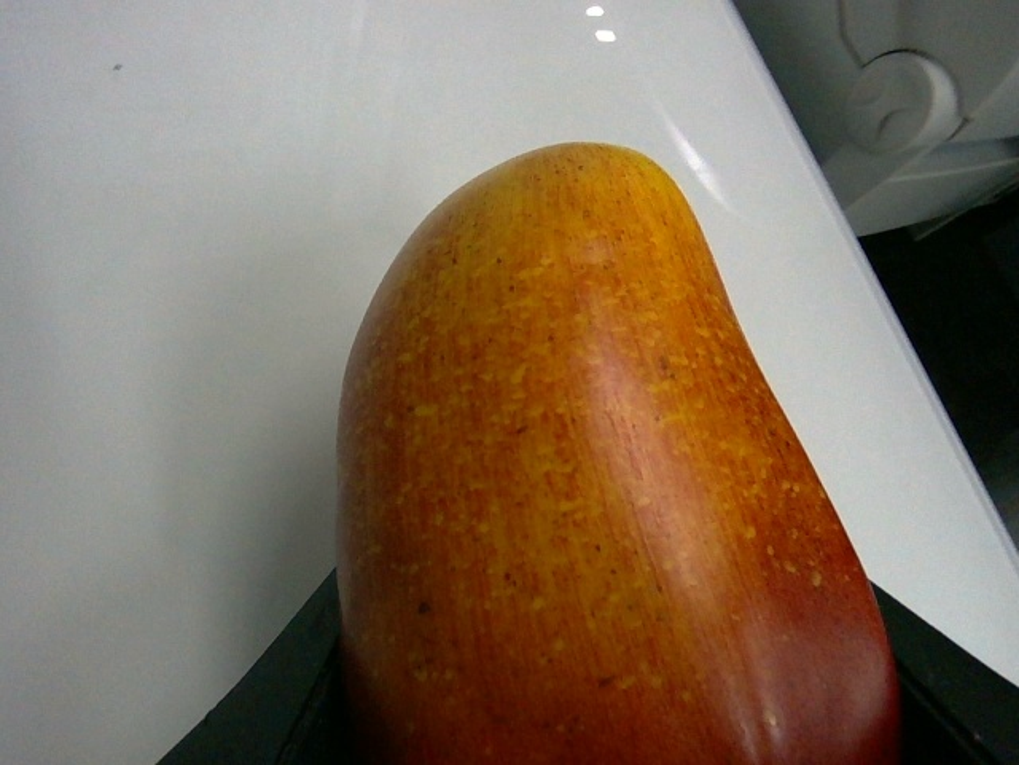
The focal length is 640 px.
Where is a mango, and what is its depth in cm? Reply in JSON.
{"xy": [589, 477], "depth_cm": 5.9}
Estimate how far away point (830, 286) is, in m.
0.200
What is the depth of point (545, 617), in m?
0.056
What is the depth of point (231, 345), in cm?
12.2
